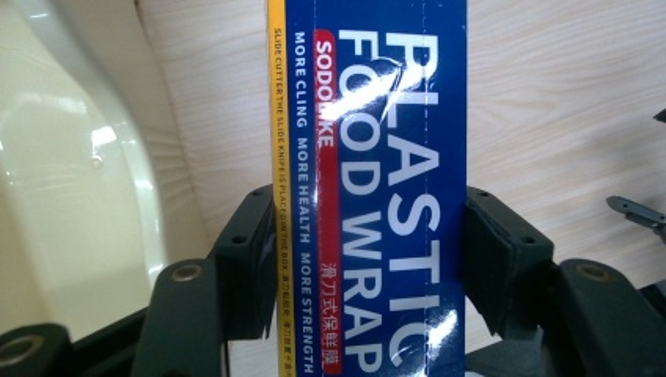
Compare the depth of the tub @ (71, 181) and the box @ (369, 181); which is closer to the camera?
box
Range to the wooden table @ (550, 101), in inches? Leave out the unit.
13.9
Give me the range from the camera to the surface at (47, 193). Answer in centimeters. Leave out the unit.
27.7
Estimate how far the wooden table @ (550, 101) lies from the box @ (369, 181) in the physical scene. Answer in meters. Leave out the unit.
0.355
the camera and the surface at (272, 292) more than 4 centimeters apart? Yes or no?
yes
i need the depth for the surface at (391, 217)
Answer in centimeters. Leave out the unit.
8.8
